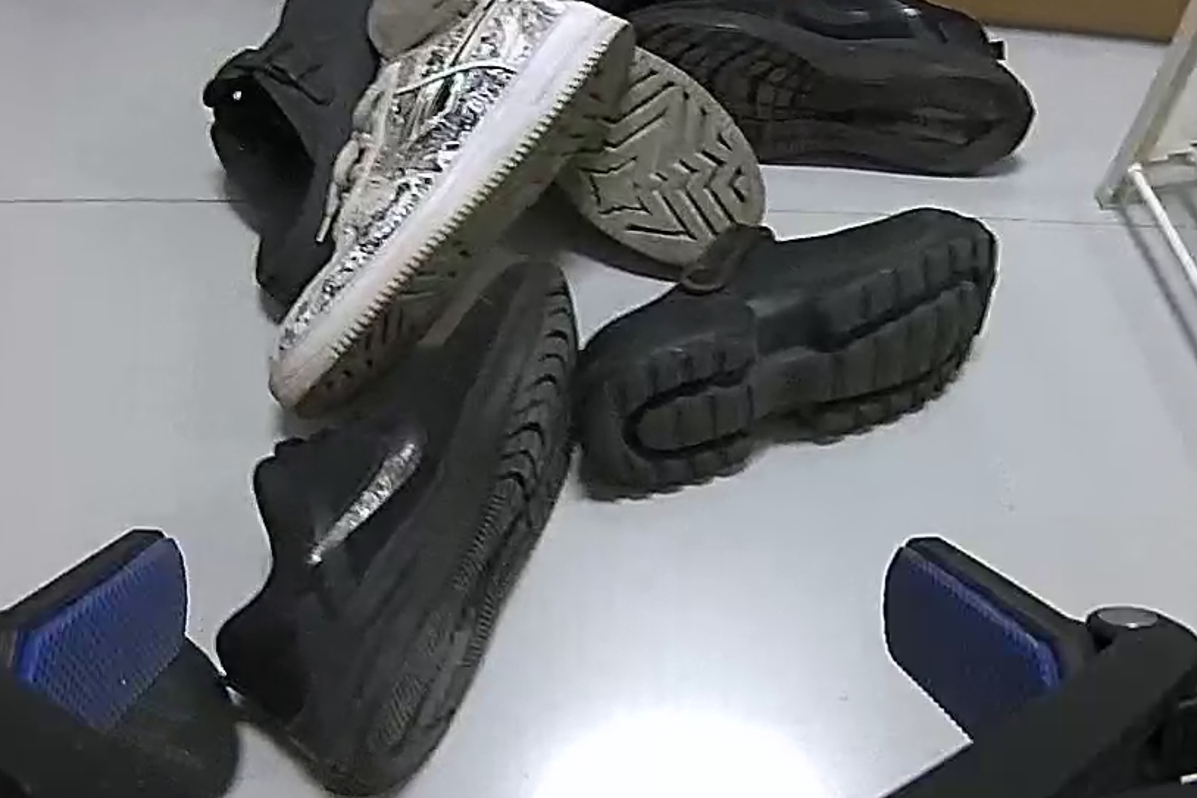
Suppose the planner mirrors the frame horizontally. Which side, left or right, holds the black running shoe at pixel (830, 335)?
Answer: left
Is the list [the white patterned sneaker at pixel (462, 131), the black running shoe] already sorted by image x from smallest to largest, with x growing rightward?
Answer: yes
